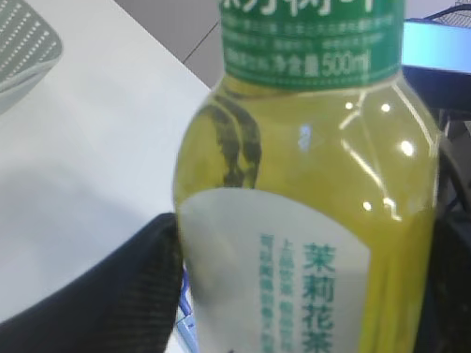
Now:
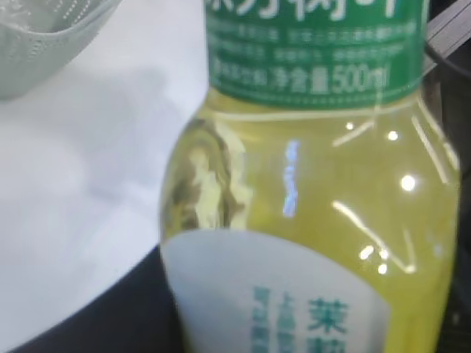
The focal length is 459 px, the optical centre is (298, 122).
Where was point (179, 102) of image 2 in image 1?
[101, 178]
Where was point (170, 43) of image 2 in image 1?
[102, 116]
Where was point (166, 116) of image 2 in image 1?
[83, 192]
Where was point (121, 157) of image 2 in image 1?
[22, 234]
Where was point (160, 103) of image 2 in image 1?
[79, 177]
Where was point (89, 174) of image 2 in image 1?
out of view
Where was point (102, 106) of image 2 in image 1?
[12, 176]
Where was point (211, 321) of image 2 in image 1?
moved
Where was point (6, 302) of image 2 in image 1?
out of view
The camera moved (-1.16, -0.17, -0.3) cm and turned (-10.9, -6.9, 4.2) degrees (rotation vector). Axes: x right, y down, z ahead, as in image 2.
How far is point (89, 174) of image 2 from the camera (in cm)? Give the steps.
In image 1: out of view, so can't triangulate
Estimated depth ≈ 37.6 cm
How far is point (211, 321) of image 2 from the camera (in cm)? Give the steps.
In image 1: it moved, so can't triangulate
Estimated depth ≈ 7.0 cm
